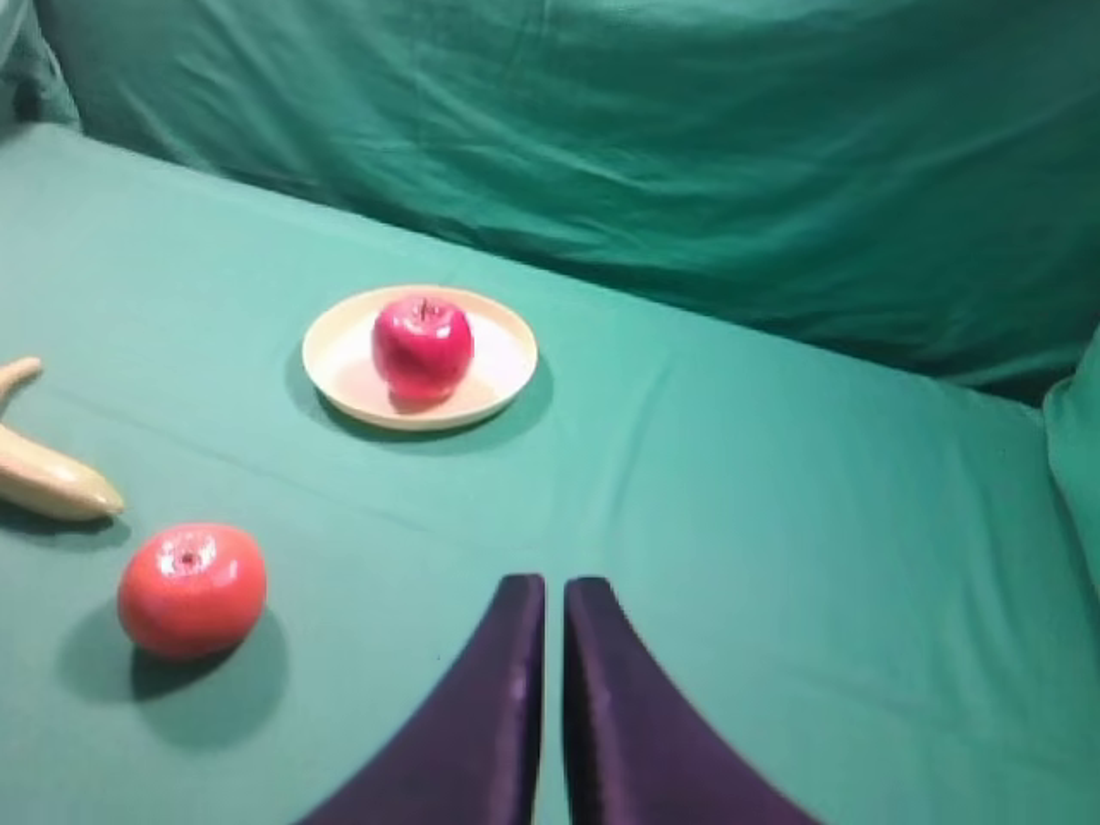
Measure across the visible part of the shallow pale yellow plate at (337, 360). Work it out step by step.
Real span ≈ 18.6 cm
Opposite edges: (303, 358), (537, 358)
Span in the image = 537 - 303 = 234 px
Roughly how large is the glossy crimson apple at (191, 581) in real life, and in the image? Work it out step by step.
Real span ≈ 7.1 cm
Opposite edges: (191, 525), (191, 659)
Span in the image = 659 - 525 = 134 px
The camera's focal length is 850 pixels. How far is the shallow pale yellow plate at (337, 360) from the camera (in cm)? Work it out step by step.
Distance from the camera = focal length × real span / span in the image = 850 × 18.6 / 234 = 67.6 cm
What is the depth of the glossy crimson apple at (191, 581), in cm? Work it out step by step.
Distance from the camera = focal length × real span / span in the image = 850 × 7.1 / 134 = 45.0 cm
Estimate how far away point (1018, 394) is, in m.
0.756
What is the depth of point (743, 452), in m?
0.646
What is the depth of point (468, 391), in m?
0.669
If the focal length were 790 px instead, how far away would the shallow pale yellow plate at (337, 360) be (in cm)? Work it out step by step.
Distance from the camera = focal length × real span / span in the image = 790 × 18.6 / 234 = 62.8 cm
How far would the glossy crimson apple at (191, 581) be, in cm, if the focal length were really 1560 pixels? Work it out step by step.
Distance from the camera = focal length × real span / span in the image = 1560 × 7.1 / 134 = 82.7 cm
